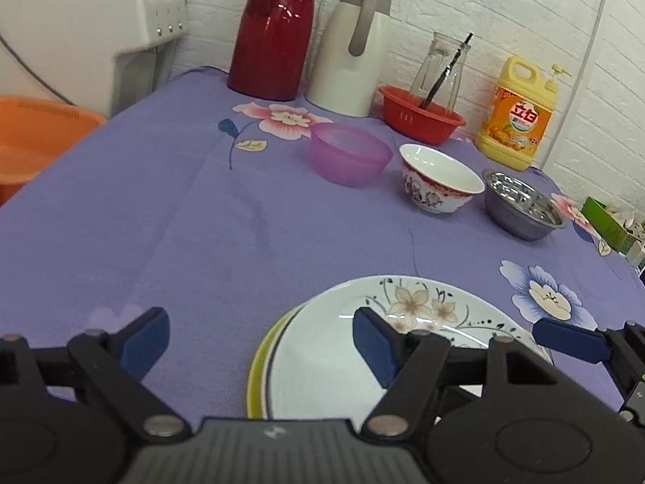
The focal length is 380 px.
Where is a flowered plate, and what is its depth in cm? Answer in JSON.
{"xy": [318, 376], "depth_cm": 20.0}
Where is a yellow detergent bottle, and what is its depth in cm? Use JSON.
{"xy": [523, 103], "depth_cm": 66.0}
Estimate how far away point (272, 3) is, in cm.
58.7
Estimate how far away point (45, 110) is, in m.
0.61
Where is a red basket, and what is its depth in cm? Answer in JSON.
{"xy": [432, 126], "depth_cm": 64.3}
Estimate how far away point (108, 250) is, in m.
0.25
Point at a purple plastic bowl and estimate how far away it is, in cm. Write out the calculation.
Pixel: (347, 156)
Edges: (310, 143), (384, 168)
Size in pixels = √((384 - 310)² + (168 - 143)²) = 78 px
Physical size ≈ 8.6 cm
Depth = focal length · physical size / size in pixels = 380 · 8.6 / 78 = 41.9 cm
